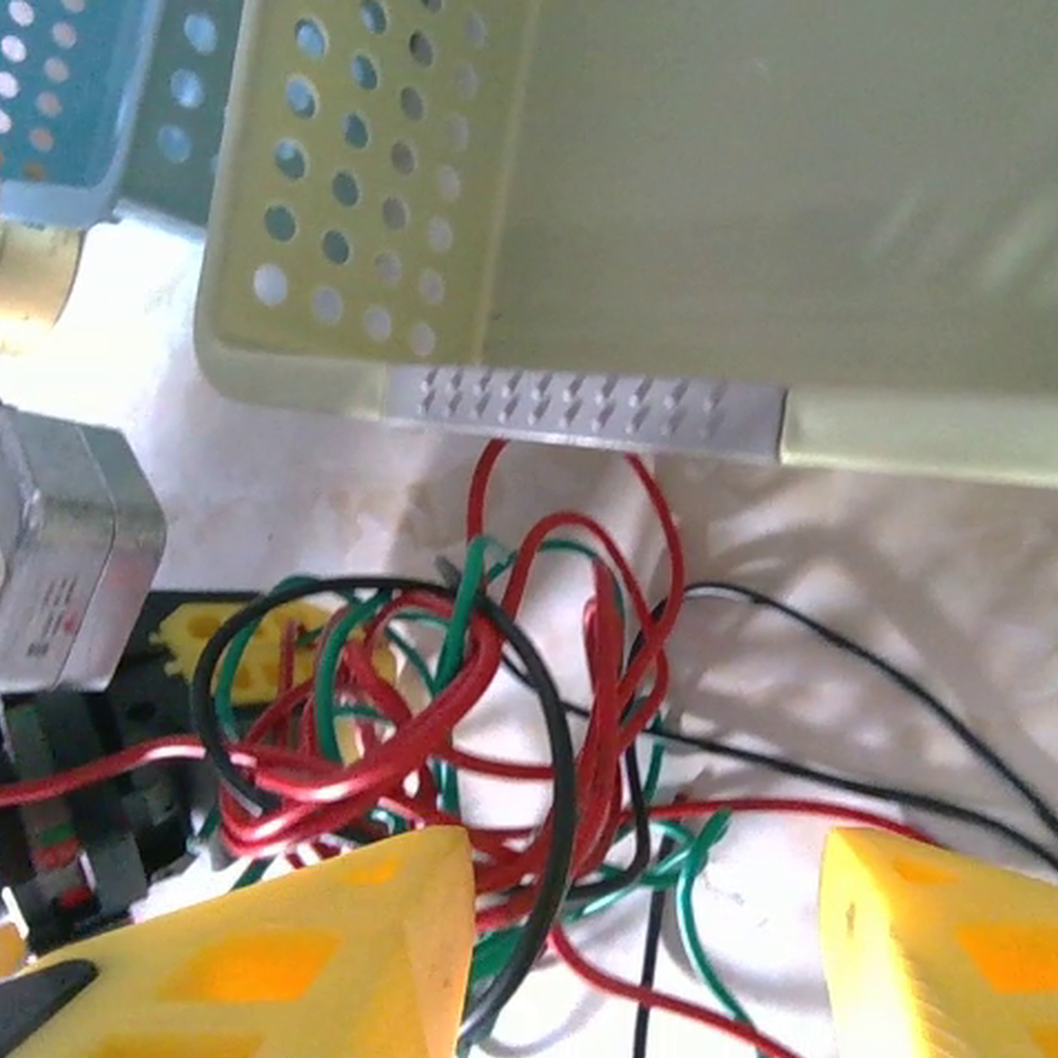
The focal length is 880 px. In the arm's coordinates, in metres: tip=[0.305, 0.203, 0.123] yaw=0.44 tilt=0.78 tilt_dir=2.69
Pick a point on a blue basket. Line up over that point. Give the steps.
Blue basket: at (36, 83)
Going straight down, the gripper lands at: (918, 762)
Gap right in the image ~ -0.340 m
Gap up in the image ~ 0.263 m
Image right, in the arm's axes = (cos(yaw), sin(yaw)) = (cos(0.44), sin(0.44)) = (0.905, 0.426)
Image up, in the arm's axes = (-sin(yaw), cos(yaw)) = (-0.426, 0.905)
Move = gap right * image right + gap up * image up = -0.340 * (0.905, 0.426) + 0.263 * (-0.426, 0.905) = (-0.420, 0.093) m
New position = tip + move = (0.305, 0.203) + (-0.420, 0.093) = (-0.115, 0.296) m
Length of the move = sqrt((-0.420)**2 + 0.093**2) = 0.430 m
Lined up before moving (within 0.02 m)? 0.430 >= 0.02, so no
